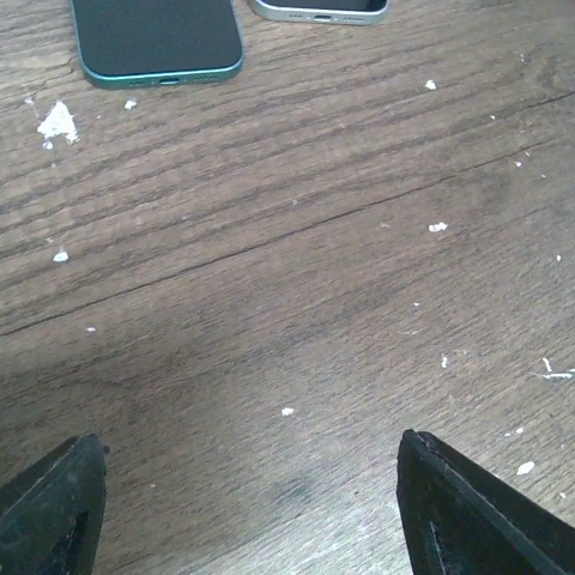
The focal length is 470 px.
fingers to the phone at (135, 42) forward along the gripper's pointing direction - 0.16 meters
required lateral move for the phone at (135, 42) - left
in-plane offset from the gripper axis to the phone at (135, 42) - 0.05 meters left; 0.08 meters up
